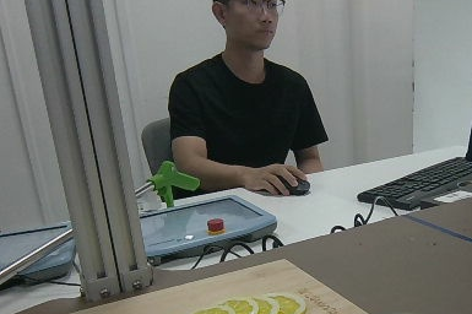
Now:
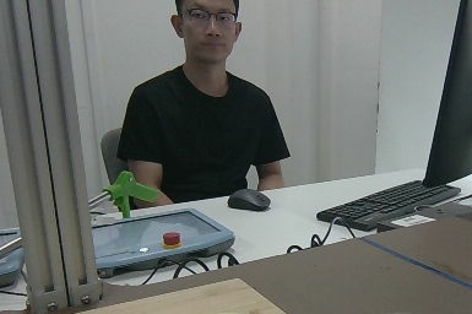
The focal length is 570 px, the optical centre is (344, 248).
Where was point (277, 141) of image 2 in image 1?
[315, 125]
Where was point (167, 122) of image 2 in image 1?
[204, 111]
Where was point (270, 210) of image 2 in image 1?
[310, 194]
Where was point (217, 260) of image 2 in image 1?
[262, 243]
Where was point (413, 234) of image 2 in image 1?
[458, 210]
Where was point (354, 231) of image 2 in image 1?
[397, 210]
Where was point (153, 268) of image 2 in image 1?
[200, 254]
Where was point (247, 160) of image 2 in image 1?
[285, 145]
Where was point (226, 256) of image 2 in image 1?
[270, 239]
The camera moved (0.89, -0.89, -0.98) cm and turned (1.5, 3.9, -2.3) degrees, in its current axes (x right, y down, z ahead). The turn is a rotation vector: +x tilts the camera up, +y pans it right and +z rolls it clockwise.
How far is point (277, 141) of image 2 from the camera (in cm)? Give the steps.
Same point in image 1: (315, 125)
Lens distortion: small
Without the rotation = (315, 125) rotated by (-1.5, -3.9, 2.3) degrees = (281, 138)
Disparity in x = 281 - 277 = 4 px, too small to triangulate
Depth by eye ~ 189.5 cm
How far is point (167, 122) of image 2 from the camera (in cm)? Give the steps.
Same point in image 1: (204, 111)
Lens distortion: small
Without the rotation = (204, 111) rotated by (-1.5, -3.9, 2.3) degrees = (169, 118)
Disparity in y = 118 - 122 = -4 px, too small to triangulate
Depth by eye ~ 165.3 cm
